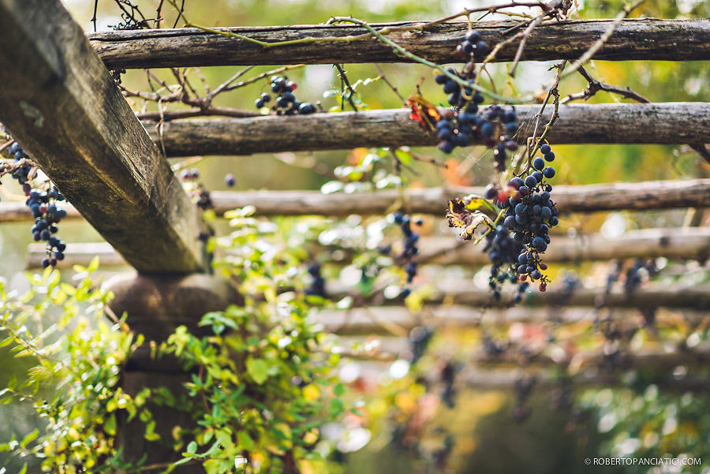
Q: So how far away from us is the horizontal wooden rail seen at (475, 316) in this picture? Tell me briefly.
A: Estimated at 1.883 metres.
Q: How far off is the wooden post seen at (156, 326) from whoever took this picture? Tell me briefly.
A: About 1.069 metres from the camera.
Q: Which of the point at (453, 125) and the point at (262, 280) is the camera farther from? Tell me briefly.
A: It would be the point at (262, 280).
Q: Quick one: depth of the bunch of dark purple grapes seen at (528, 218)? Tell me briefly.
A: Looks like 0.741 metres.
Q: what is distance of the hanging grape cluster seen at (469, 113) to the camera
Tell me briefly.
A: Around 0.685 metres.
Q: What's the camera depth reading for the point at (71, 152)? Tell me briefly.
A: Estimated at 0.686 metres.
